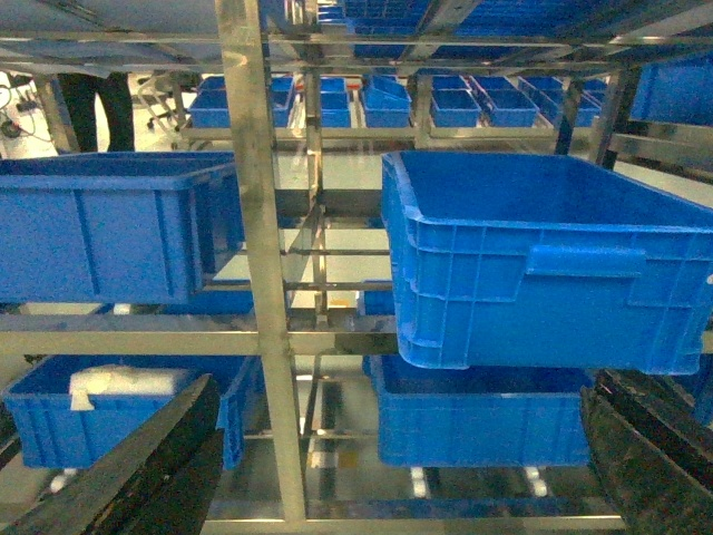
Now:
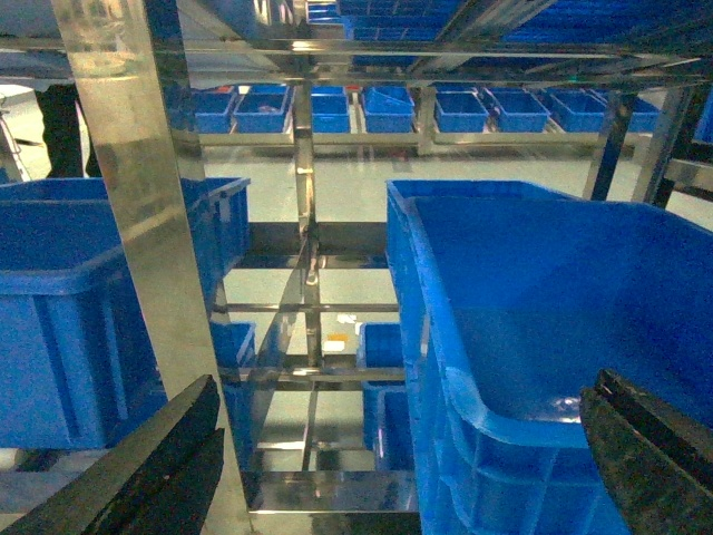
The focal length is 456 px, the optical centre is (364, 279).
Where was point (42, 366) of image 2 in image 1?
[155, 241]
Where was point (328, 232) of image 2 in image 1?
[332, 197]
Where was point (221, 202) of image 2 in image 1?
hidden
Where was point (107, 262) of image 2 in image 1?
[195, 176]
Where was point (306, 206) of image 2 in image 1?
[315, 178]
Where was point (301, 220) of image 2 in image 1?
[310, 189]
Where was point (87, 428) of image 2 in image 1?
[179, 288]
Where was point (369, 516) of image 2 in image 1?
[365, 336]
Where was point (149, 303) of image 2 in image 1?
[241, 176]
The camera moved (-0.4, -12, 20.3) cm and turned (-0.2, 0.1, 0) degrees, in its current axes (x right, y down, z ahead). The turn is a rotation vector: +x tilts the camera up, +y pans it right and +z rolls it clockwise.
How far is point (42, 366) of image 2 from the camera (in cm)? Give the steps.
In image 1: (155, 241)
Lens distortion: small
With the camera's turn undone = (155, 241) rotated by (0.2, -0.1, 0) degrees = (154, 239)
Disparity in y = 239 − 366 = -127 px
Pixels from centre = 239 − 279 = -40 px
Depth = (focal length × move down − pixels from centre × move ahead) / disparity = (456 × (-12) − (-40) × 20.3) / (-127) = (-5472 − (-812)) / (-127) = -4660 / (-127) = 36.7 cm
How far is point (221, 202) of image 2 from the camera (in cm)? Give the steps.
In image 1: hidden, so can't triangulate
Depth ≈ 81.9 cm
